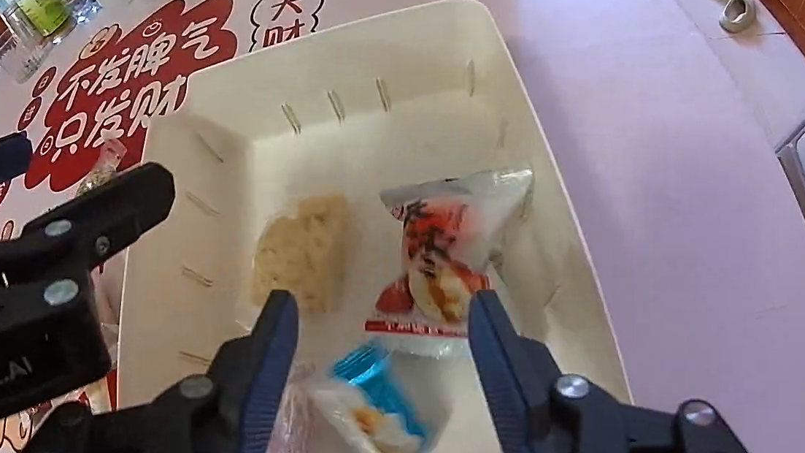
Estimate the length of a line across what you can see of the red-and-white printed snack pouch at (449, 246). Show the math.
Actual size ≈ 9.5 cm
Endpoints: (437, 356), (457, 179)
Size in the image = √((457 - 437)² + (356 - 179)²) = 178 px
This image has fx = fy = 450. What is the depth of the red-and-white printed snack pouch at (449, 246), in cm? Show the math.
Depth = focal length × actual size / size in the image = 450 × 9.5 / 178 = 24.0 cm
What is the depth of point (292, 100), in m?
0.32
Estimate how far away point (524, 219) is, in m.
0.24
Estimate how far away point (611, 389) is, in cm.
15.0
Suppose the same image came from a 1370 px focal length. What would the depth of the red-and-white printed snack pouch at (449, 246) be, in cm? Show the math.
Depth = focal length × actual size / size in the image = 1370 × 9.5 / 178 = 73.1 cm
